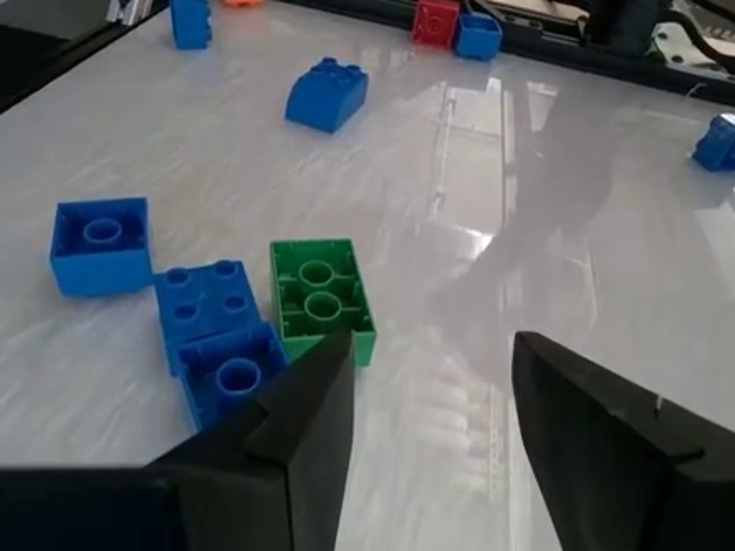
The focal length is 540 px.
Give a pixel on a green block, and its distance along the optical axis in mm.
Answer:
(321, 300), 188 mm

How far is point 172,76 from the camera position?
0.33 metres

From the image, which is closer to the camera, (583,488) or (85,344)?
(583,488)

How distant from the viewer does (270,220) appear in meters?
0.25

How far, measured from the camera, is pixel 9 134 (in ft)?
0.87

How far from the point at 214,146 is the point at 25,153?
0.09 m

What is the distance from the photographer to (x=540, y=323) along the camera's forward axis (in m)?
0.23

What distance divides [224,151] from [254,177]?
28mm

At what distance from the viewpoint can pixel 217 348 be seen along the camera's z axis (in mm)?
168

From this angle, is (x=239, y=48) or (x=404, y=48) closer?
(x=239, y=48)

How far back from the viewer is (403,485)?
0.553 ft

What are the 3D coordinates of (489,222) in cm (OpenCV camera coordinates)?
(6.2, -2.7, 27.3)

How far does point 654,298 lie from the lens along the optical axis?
250 millimetres

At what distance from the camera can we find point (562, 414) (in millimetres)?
83

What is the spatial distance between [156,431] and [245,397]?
0.04 m

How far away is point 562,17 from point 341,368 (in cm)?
47.0

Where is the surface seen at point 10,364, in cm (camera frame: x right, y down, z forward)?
(-11.8, 2.9, 17.8)

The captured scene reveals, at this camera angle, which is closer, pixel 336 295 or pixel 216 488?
pixel 216 488
